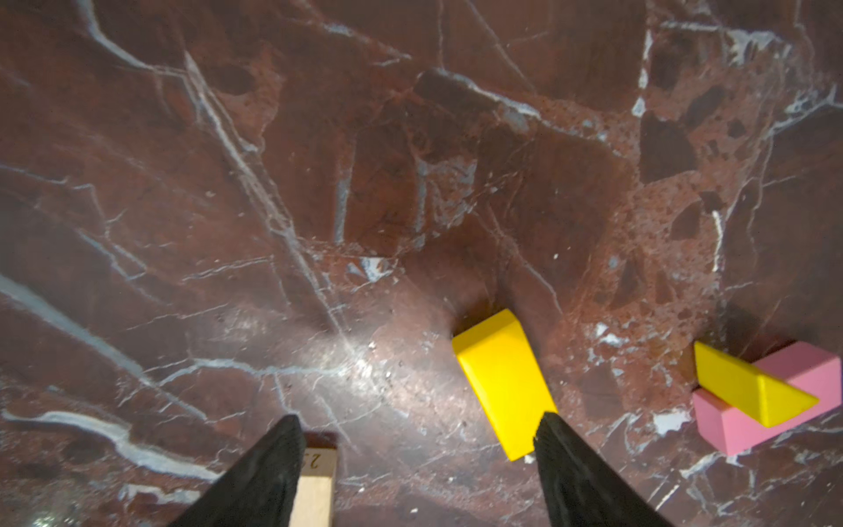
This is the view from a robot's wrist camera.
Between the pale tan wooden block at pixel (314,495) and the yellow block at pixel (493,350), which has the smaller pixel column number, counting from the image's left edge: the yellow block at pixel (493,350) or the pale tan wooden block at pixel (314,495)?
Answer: the pale tan wooden block
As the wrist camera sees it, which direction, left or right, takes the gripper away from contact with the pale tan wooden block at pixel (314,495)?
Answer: right
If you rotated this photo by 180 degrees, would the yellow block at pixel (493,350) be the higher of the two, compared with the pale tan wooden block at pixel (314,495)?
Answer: no
